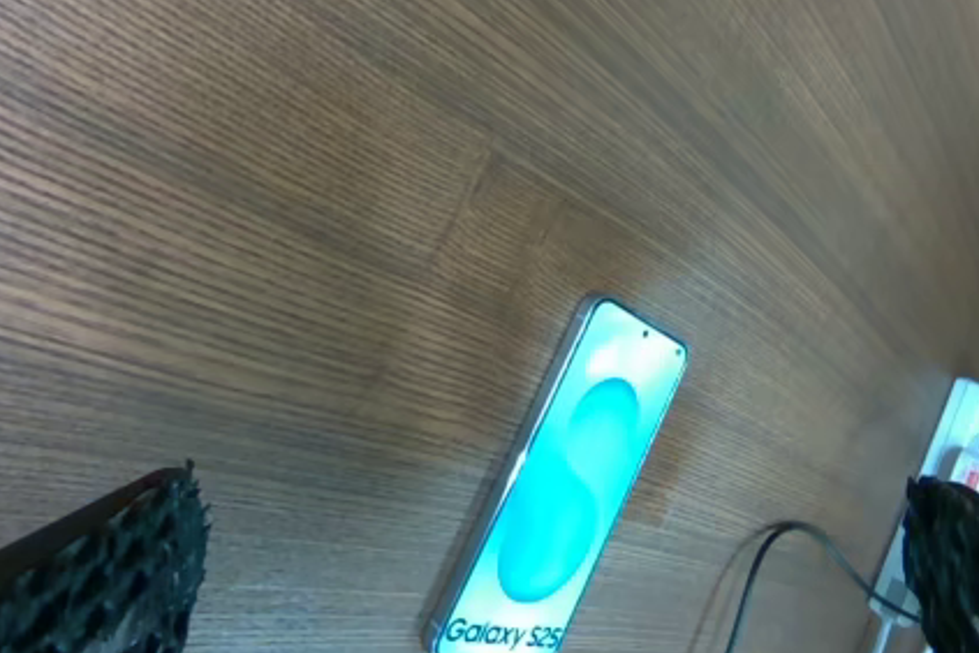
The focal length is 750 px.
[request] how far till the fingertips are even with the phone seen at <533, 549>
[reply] 137 mm
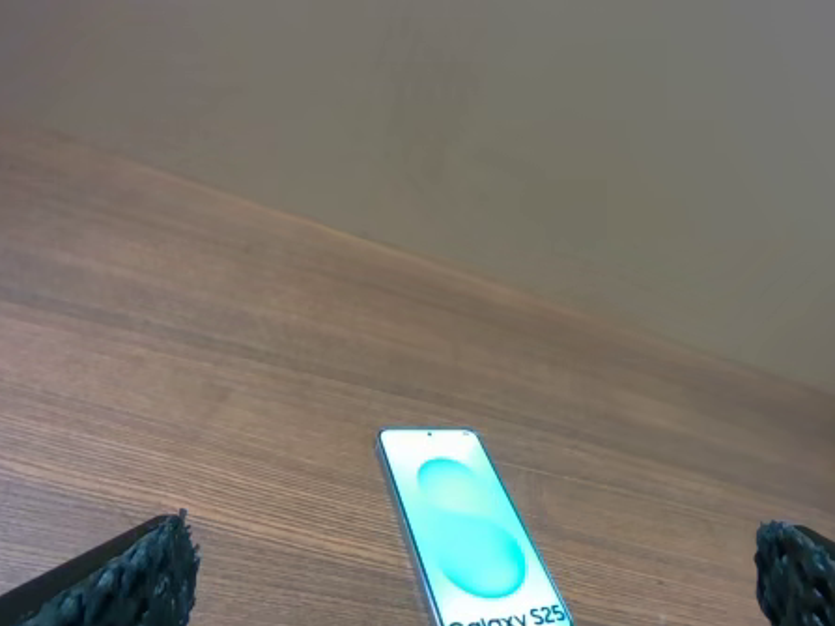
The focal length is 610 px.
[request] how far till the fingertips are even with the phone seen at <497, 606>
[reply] 134 mm
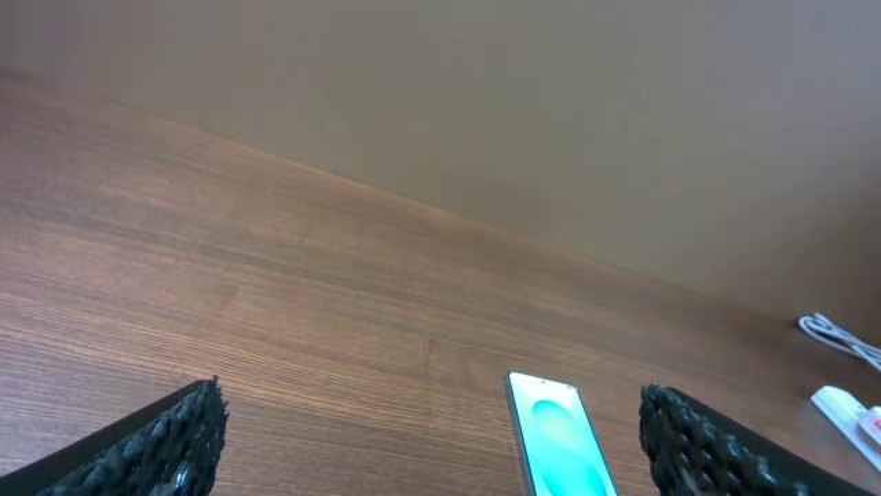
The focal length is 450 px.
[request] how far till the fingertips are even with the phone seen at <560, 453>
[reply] 157 mm
